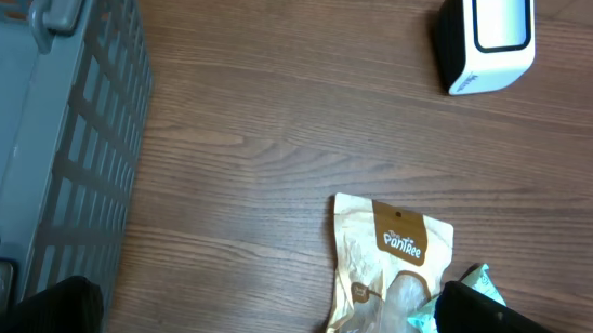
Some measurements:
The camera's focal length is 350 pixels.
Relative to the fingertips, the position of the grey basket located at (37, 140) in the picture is higher.
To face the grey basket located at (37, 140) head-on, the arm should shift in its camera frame up.
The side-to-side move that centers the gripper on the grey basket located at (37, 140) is 9.2 centimetres left.
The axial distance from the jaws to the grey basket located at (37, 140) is 6.1 centimetres.
